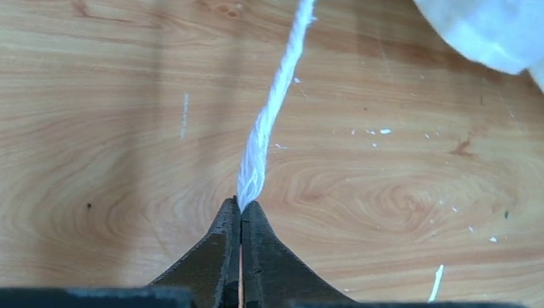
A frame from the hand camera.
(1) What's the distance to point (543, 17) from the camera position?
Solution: 22.6 cm
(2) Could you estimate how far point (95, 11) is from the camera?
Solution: 19.0 cm
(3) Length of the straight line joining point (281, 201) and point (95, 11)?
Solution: 12.9 cm
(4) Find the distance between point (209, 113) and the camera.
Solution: 21.4 cm
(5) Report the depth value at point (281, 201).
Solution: 23.0 cm
